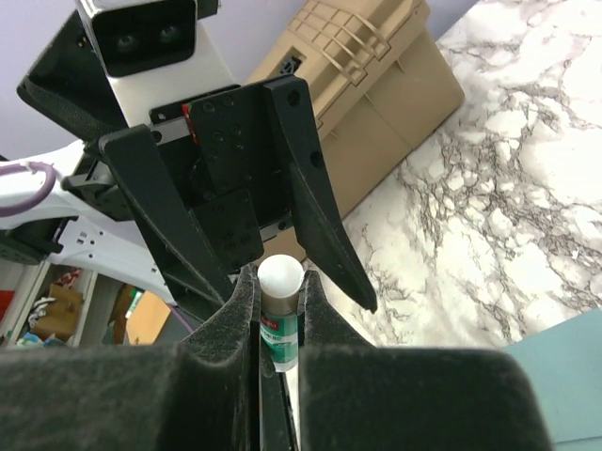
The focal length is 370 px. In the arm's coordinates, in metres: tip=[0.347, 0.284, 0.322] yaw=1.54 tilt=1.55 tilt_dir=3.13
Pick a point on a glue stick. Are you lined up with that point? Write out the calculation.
Glue stick: at (280, 272)
Spot straight below the gripper: (527, 407)
Gap right in the image ≈ 0.008 m (measured in the arm's xy plane; from this camera angle, the point appears left of the landing spot)
Gap up in the image ≈ -0.008 m (measured in the arm's xy plane; from this camera angle, the point appears above the landing spot)
Image right, in the arm's axes = (cos(yaw), sin(yaw)) = (cos(1.54), sin(1.54)) = (0.031, 1.000)
Image up, in the arm's axes = (-sin(yaw), cos(yaw)) = (-1.000, 0.031)
Move = gap right × image right + gap up × image up = 0.008 × (0.031, 1.000) + (-0.008) × (-1.000, 0.031) = (0.008, 0.008) m
Target = tip + move = (0.347, 0.284) + (0.008, 0.008) = (0.355, 0.292) m
Distance to move = √(0.008² + 0.008²) = 0.011 m
Lined up (within 0.02 m)? 0.011 < 0.02, so yes
